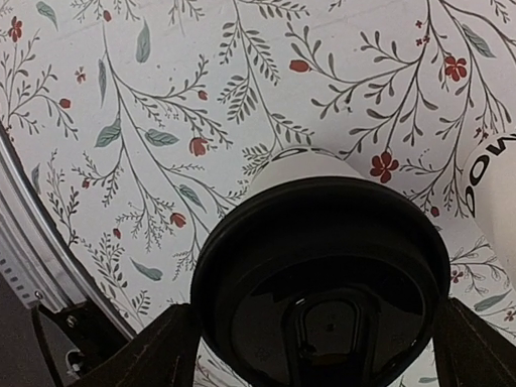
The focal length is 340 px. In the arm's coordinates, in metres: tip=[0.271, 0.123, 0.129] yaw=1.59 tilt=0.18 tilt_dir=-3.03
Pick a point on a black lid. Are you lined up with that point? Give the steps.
Black lid: at (321, 279)
Going straight down, the gripper lands at: (313, 316)
Offset right in the image ≈ 0.002 m
Offset up in the image ≈ 0.015 m
Image right, in the arm's axes = (cos(yaw), sin(yaw)) = (cos(1.59), sin(1.59)) = (-0.019, 1.000)
Image up, in the arm's axes = (-sin(yaw), cos(yaw)) = (-1.000, -0.019)
Move = offset right × image right + offset up × image up = 0.002 × (-0.019, 1.000) + 0.015 × (-1.000, -0.019) = (-0.015, 0.002) m
Goal = tip + move = (0.271, 0.123) + (-0.015, 0.002) = (0.256, 0.125) m
Distance to move = √((-0.015)² + 0.002²) = 0.015 m
Lined up (within 0.02 m)? 0.015 < 0.02, so yes
